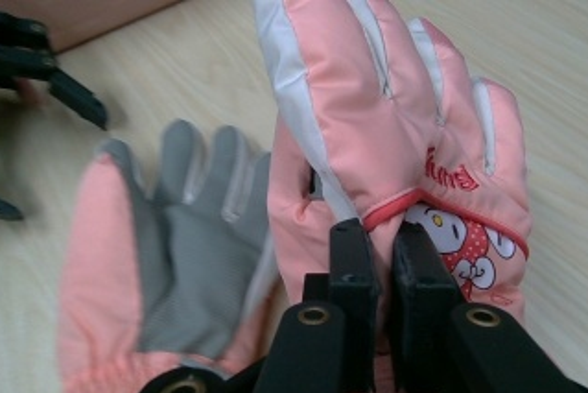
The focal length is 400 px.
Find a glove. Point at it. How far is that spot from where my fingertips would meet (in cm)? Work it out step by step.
Where the fingertips would meet: pixel (366, 252), depth ≈ 11.2 cm
Glove: pixel (170, 273), depth ≈ 19.1 cm
Ahead = object depth - fingertip depth = 19.1 - 11.2 = 7.9 cm
Right of the fingertips ≈ -8.7 cm
Down from the fingertips ≈ 1.6 cm
Straight-line distance = √(ahead² + right² + down²) = √(7.9² + (-8.7)² + 1.6²) = 11.9 cm
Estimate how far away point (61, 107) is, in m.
0.30
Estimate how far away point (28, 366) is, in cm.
21.0
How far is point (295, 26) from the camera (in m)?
0.10
